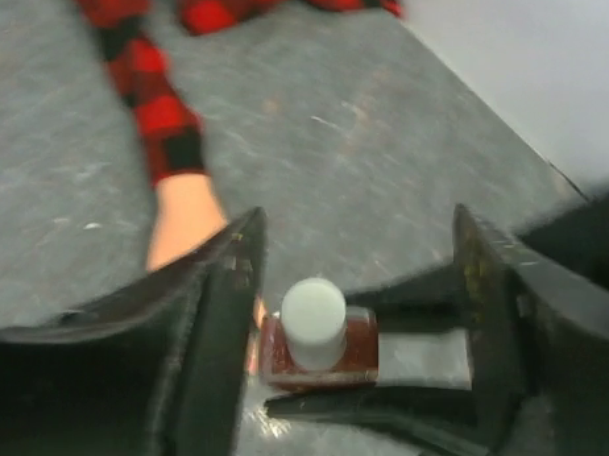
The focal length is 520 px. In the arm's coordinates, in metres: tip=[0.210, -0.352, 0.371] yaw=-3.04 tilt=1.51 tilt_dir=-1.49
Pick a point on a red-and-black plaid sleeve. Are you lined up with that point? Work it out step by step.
Red-and-black plaid sleeve: at (154, 108)
Where the gripper would land if it went straight down: (222, 417)
Gap right in the picture ≈ -0.110 m
Gap up in the picture ≈ 0.252 m
Picture right, in the arm's axes = (cos(yaw), sin(yaw)) = (cos(-3.04), sin(-3.04)) = (-0.995, -0.101)
Picture up, in the arm's axes = (-sin(yaw), cos(yaw)) = (0.101, -0.995)
Move = gap right × picture right + gap up × picture up = -0.110 × (-0.995, -0.101) + 0.252 × (0.101, -0.995) = (0.135, -0.240) m
Goal = tip + move = (0.210, -0.352) + (0.135, -0.240) = (0.345, -0.592) m
Distance to move = √(0.135² + (-0.240)²) = 0.275 m
Lined up (within 0.02 m)? 0.275 ≥ 0.02, so no
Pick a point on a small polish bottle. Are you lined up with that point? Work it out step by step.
Small polish bottle: at (320, 349)
Where the gripper would land if it went straight down: (222, 417)
Gap right in the picture ≈ -0.010 m (as if seen from straight overhead; perspective puts the point's pixel right of the landing spot)
Gap up in the picture ≈ -0.036 m (as if seen from straight overhead; perspective puts the point's pixel above the landing spot)
Picture right, in the arm's axes = (cos(yaw), sin(yaw)) = (cos(-3.04), sin(-3.04)) = (-0.995, -0.101)
Picture up, in the arm's axes = (-sin(yaw), cos(yaw)) = (0.101, -0.995)
Move = gap right × picture right + gap up × picture up = -0.010 × (-0.995, -0.101) + (-0.036) × (0.101, -0.995) = (0.006, 0.037) m
Goal = tip + move = (0.210, -0.352) + (0.006, 0.037) = (0.216, -0.315) m
Distance to move = √(0.006² + 0.037²) = 0.037 m
Lined up (within 0.02 m)? 0.037 ≥ 0.02, so no
